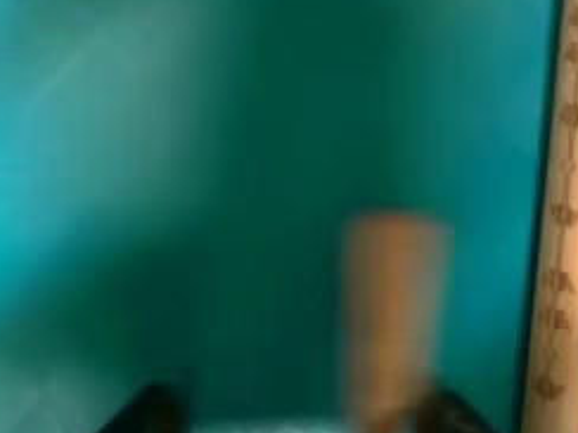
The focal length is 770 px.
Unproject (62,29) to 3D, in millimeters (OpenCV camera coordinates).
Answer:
(-26, -22, 89)

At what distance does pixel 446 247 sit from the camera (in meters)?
0.095

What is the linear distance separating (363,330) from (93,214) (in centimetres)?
3.6

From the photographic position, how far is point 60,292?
98 mm

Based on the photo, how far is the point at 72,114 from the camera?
0.091m

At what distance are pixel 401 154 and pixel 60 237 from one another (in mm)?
43

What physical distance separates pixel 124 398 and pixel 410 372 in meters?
0.037

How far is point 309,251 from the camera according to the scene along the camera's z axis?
9.6 centimetres

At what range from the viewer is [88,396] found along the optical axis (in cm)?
10.1

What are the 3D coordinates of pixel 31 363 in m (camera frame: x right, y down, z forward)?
(-0.033, 0.018, 0.100)

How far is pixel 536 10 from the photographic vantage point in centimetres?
8.8

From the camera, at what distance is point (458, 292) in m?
0.097

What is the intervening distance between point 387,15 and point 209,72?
0.072 feet

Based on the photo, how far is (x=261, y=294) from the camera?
0.097 m

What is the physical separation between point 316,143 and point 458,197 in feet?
0.061

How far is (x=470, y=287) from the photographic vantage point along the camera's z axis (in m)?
0.097

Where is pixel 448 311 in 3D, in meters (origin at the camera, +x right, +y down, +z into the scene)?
(0.020, 0.012, 0.097)
